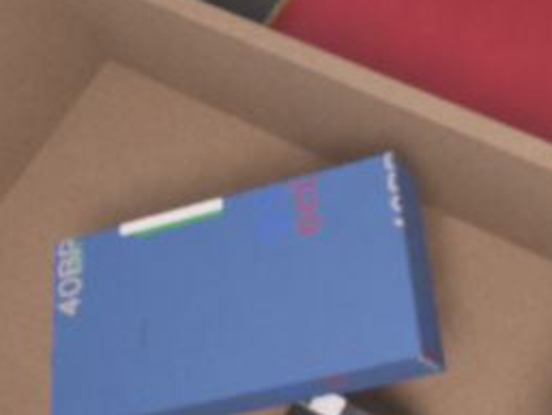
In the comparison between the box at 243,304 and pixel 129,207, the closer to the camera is the box at 243,304.
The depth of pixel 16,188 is 629 mm.
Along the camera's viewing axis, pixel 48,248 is 605 mm out.
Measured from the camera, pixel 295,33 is 629 mm away.
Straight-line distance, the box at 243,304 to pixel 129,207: 183 mm.
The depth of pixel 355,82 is 461 mm.
